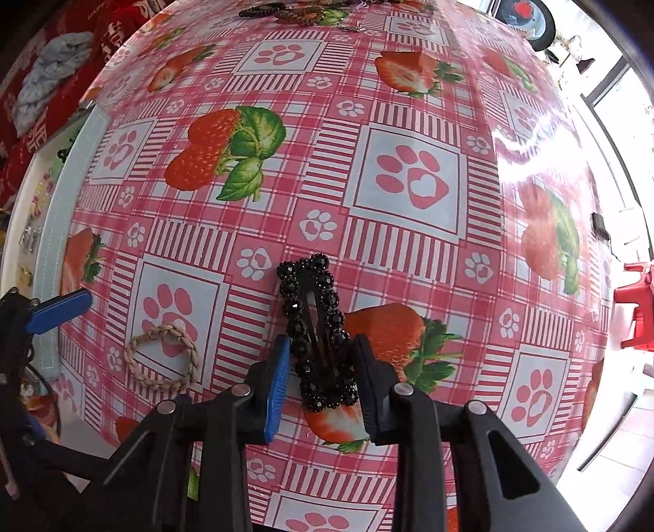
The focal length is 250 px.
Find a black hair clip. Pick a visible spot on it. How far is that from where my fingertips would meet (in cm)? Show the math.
Where the fingertips would meet: at (322, 349), depth: about 12.9 cm
Black hair clip: at (323, 366), depth: about 12.1 cm
Forward = object depth - fingertip depth = 12.1 - 12.9 = -0.8 cm
Right of the fingertips: about 0.1 cm
Down from the fingertips: about 0.7 cm
Distance = sqrt(forward^2 + right^2 + down^2) = sqrt((-0.8)^2 + 0.1^2 + 0.7^2) = 1.1 cm
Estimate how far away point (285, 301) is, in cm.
12.6
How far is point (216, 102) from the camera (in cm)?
15.7
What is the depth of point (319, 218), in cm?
13.7
